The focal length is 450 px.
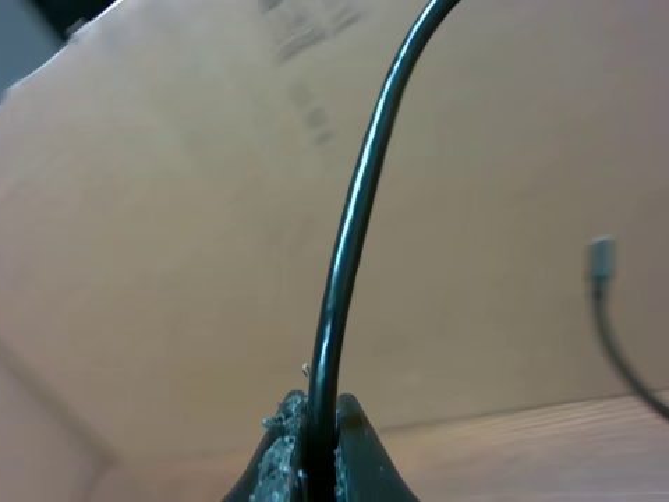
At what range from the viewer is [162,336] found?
2.683ft

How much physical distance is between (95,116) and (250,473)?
66.5cm

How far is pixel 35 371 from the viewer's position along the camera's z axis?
0.984 metres

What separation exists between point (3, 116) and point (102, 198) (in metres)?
0.176

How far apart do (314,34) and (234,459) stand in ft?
2.724

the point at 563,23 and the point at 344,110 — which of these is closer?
the point at 563,23

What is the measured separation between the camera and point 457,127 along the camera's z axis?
50.3cm

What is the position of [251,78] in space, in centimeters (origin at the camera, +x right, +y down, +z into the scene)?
(-9.7, -20.2, 52.9)

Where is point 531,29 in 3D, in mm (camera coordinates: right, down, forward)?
(192, -215, 437)

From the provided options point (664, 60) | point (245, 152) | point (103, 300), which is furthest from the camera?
point (103, 300)

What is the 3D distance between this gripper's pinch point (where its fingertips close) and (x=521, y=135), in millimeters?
475

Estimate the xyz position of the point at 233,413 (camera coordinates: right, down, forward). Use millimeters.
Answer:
(-199, 319, 888)

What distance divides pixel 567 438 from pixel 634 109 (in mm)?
453

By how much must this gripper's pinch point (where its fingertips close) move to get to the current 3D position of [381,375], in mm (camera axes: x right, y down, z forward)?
(77, 169, 644)

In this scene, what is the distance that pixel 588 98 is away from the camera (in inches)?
18.02

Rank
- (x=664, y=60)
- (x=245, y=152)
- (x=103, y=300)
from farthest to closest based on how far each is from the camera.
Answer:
(x=103, y=300)
(x=245, y=152)
(x=664, y=60)

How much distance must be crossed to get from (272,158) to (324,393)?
0.522 metres

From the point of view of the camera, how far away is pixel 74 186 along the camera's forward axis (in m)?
0.680

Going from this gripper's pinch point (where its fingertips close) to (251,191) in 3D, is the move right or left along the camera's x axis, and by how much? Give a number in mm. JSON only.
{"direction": "left", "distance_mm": 111}

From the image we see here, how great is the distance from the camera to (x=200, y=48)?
52.4 cm

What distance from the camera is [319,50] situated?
495 millimetres

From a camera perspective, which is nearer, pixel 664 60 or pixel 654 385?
pixel 664 60

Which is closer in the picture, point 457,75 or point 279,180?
point 457,75

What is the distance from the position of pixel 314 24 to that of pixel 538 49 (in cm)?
23.1

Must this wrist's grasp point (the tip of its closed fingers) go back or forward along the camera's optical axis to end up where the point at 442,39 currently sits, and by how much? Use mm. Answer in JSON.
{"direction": "forward", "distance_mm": 365}

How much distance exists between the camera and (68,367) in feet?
3.092

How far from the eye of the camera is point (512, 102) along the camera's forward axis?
0.476m
